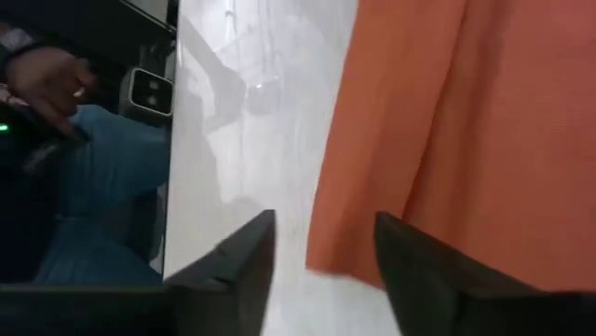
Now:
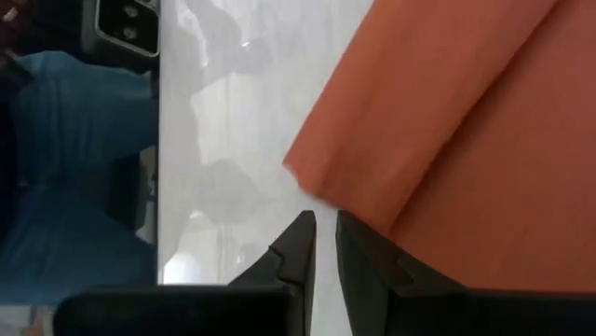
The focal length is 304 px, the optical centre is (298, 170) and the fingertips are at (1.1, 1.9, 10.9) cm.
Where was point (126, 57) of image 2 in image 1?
[147, 119]
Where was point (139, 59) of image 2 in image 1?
[157, 118]
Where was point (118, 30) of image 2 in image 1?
[144, 99]
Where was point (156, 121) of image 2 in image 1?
[169, 167]
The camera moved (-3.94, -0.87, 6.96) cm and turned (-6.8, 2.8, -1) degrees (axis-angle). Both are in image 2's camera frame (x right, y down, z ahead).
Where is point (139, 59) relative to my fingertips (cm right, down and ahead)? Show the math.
In image 1: (157, 118)
Lens distortion: small, but the shift is too small to rely on once the turn is undone
Estimated depth ≈ 22.8 cm
Right of the camera ≈ -12.1 cm
Down from the camera ≈ -8.4 cm
From the fingertips = (right, down, depth) − fingertips = (-12.1, -8.4, 22.8) − (1.1, 1.9, 10.9) = (-13.2, -10.3, 11.9) cm
Between the fingers? no
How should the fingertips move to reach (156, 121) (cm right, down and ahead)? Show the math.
In image 1: (169, 167)
Lens distortion: small
With the camera's turn undone = (169, 167) rotated by (6.8, -2.8, 1) degrees = (150, 128)
Parallax in y = 128 − 121 = 7 px, too small to triangulate
Estimated depth ≈ 22.3 cm
Right of the camera = (x − centre x) × depth / focal length = (156 − 298) × 22.3 / 304 = -10.4 cm
Down from the camera = (y − centre y) × depth / focal length = (121 − 170) × 22.3 / 304 = -3.6 cm
From the fingertips = (right, down, depth) − fingertips = (-10.4, -3.6, 22.3) − (1.1, 1.9, 10.9) = (-11.5, -5.5, 11.4) cm
Between the fingers? no
